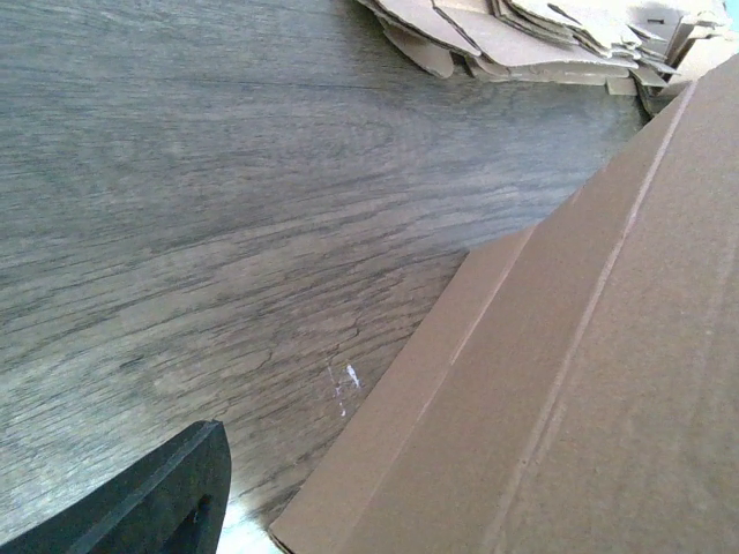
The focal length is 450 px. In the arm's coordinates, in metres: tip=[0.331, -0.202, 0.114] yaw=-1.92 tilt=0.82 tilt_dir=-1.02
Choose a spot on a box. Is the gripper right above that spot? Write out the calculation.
Box: at (555, 412)
Spot straight below the gripper: (233, 406)
Error right in the image ≈ 0.026 m
Error up in the image ≈ 0.006 m
Image right, in the arm's axes = (cos(yaw), sin(yaw)) = (cos(-1.92), sin(-1.92)) = (-0.342, -0.940)
Image up, in the arm's axes = (-sin(yaw), cos(yaw)) = (0.940, -0.342)
Move = error right · image right + error up · image up = 0.026 · (-0.342, -0.940) + 0.006 · (0.940, -0.342) = (-0.003, -0.026) m
Goal = tip + move = (0.331, -0.202) + (-0.003, -0.026) = (0.328, -0.228) m
Length of the move = √((-0.003)² + (-0.026)²) = 0.026 m
Lined up (within 0.02 m)? 0.026 ≥ 0.02, so no
